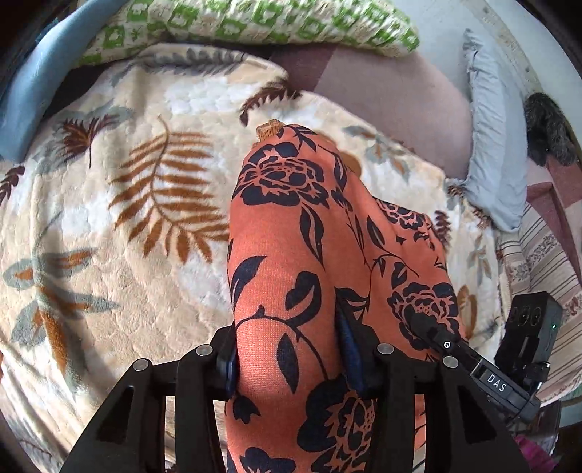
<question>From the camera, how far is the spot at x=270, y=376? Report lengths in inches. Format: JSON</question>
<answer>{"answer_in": 2.9}</answer>
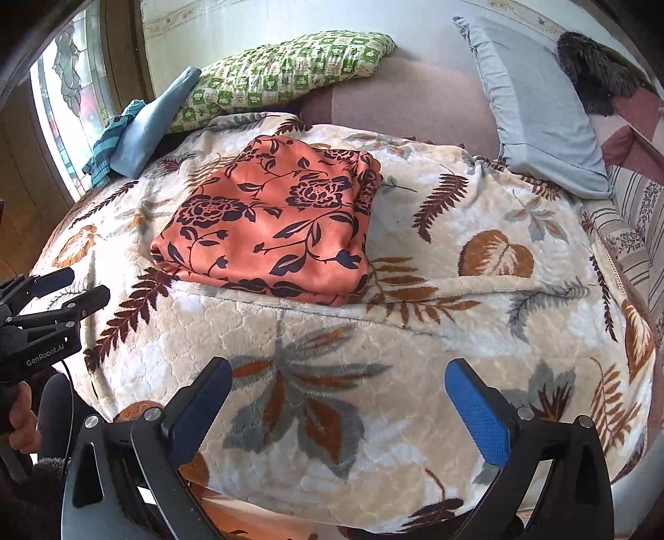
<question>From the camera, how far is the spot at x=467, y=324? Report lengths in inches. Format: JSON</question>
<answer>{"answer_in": 9.6}</answer>
